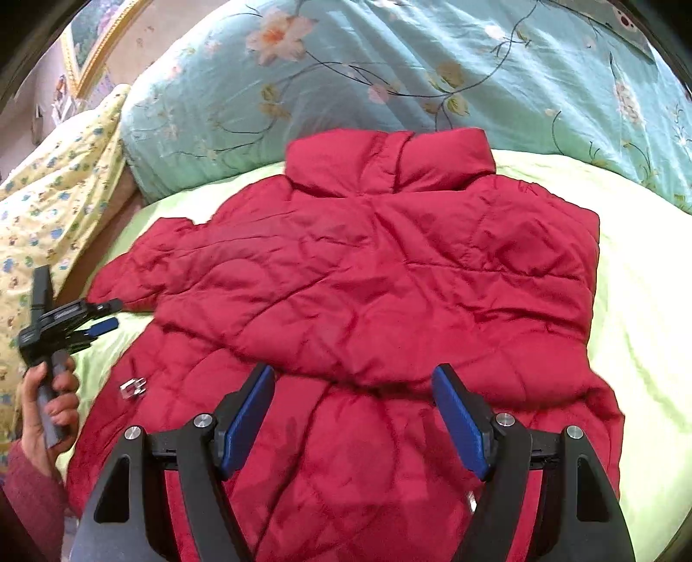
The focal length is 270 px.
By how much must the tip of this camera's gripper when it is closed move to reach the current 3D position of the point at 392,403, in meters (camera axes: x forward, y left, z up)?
(0.030, -0.026, -0.033)

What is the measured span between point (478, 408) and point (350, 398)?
0.105 meters

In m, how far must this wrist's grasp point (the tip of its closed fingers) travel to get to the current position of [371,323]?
0.054

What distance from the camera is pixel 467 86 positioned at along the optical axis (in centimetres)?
24.3

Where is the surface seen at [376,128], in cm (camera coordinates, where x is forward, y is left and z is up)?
(33.4, -3.8, 24.5)

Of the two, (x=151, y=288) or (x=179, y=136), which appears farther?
(x=179, y=136)

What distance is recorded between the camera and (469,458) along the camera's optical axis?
0.067 meters

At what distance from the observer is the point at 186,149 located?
1.370 ft

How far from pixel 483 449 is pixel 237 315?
194 millimetres

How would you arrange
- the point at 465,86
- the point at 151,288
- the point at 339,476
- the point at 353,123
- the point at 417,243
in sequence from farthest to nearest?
the point at 353,123 → the point at 151,288 → the point at 465,86 → the point at 417,243 → the point at 339,476

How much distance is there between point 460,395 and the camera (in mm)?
87

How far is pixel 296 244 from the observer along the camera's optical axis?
214 mm

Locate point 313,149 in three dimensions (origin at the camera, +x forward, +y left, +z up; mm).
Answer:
(308, 49, 190)

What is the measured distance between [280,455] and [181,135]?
0.582 meters

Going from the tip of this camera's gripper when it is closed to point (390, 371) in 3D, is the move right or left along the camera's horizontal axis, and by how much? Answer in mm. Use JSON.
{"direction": "right", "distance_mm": 23}

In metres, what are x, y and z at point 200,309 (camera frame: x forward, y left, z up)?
(0.222, 0.142, -0.013)

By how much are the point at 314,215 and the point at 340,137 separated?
0.516ft

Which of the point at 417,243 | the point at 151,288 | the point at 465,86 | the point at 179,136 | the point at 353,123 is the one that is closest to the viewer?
the point at 417,243

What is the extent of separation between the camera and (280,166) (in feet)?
1.337

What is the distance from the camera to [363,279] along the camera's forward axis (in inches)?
7.53

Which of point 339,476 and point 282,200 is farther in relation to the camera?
point 282,200

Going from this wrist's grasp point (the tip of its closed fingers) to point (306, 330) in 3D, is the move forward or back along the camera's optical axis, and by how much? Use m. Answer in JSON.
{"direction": "forward", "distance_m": 0.054}

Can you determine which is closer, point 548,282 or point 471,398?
point 471,398

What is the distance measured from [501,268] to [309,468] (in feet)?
0.615

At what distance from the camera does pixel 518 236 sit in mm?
157

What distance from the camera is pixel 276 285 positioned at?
7.86 inches

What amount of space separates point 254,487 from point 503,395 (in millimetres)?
169
